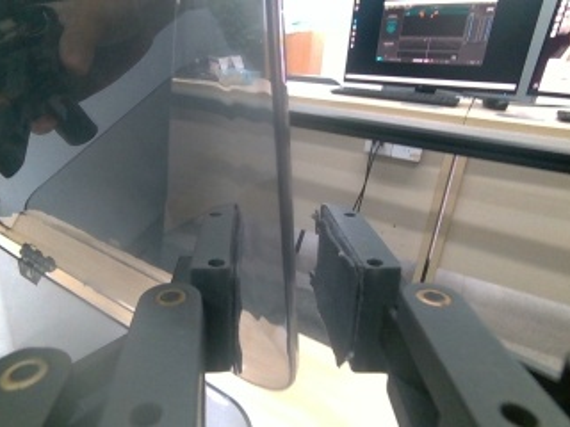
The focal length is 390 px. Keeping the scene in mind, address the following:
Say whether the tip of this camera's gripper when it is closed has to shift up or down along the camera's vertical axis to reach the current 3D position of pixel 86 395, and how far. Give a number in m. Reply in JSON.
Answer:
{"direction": "down", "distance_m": 0.020}

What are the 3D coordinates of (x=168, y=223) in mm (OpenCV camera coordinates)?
(-44, 4, 142)

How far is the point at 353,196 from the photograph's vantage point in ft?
4.408

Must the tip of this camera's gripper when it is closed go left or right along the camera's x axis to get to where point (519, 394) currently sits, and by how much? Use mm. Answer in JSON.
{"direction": "right", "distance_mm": 32}

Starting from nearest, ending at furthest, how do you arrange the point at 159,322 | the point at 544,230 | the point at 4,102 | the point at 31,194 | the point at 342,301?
the point at 159,322
the point at 342,301
the point at 4,102
the point at 31,194
the point at 544,230

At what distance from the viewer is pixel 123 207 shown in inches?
6.29

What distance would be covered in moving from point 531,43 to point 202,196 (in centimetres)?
149.5

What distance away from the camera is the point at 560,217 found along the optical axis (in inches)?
44.17

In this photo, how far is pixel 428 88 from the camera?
147.0 centimetres

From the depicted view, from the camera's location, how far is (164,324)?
0.061m

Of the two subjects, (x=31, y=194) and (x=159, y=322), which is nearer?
(x=159, y=322)

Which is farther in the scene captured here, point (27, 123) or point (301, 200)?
point (301, 200)

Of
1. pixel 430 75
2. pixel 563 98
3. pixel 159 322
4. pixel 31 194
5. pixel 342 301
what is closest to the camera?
pixel 159 322

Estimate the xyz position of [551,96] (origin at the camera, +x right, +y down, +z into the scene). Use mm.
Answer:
(828, -366, 1293)

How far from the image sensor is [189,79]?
9.6cm

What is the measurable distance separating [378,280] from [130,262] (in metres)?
0.128

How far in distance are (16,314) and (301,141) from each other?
119.3 cm

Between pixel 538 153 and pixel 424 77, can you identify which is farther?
pixel 424 77

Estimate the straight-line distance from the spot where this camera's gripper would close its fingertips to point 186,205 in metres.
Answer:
0.035

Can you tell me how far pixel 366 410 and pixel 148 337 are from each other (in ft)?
0.893

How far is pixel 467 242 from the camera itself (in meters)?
1.260

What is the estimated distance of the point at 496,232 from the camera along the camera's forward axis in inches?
47.64

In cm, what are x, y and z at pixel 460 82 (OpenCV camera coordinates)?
(61.0, -46.0, 141.8)

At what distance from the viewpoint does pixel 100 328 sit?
17.9 cm

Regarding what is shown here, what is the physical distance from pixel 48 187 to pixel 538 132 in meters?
1.154

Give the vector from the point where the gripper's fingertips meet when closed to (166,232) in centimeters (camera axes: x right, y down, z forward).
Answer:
(-4.3, 0.1, 3.4)

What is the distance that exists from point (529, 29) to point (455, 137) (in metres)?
0.730
